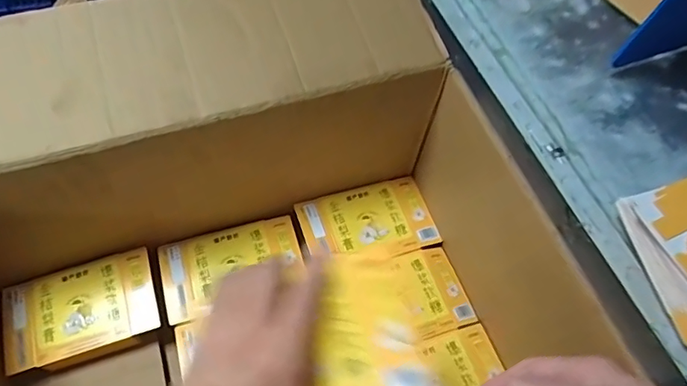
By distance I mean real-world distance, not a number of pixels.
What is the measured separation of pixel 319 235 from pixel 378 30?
256 millimetres

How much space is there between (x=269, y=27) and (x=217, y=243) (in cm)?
27.5

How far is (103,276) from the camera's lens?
1.920ft

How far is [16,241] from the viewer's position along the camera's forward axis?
0.540m

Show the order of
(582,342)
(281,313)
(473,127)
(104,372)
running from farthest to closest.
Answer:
1. (104,372)
2. (473,127)
3. (582,342)
4. (281,313)

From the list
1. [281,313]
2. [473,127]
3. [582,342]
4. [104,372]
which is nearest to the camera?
[281,313]

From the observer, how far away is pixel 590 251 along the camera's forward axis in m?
0.466

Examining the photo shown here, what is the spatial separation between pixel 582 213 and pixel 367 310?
259mm

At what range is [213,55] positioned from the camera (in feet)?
1.624

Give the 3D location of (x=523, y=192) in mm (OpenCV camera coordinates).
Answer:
(161, -1, 457)

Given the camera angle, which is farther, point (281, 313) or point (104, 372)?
point (104, 372)

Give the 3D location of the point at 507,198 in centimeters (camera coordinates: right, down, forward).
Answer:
(15.6, 0.6, 48.5)

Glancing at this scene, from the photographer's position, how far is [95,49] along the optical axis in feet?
1.560

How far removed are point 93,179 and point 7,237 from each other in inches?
5.69

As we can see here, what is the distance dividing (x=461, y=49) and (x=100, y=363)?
22.04 inches

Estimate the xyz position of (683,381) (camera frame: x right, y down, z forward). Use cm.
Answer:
(26.8, 14.9, 40.7)

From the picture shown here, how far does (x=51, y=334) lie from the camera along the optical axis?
21.77 inches

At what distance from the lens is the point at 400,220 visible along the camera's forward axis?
0.662 m

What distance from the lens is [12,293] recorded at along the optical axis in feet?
1.890

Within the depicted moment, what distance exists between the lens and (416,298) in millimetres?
606

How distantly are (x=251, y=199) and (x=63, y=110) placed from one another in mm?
276

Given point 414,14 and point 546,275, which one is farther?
point 414,14

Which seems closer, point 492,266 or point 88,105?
point 88,105
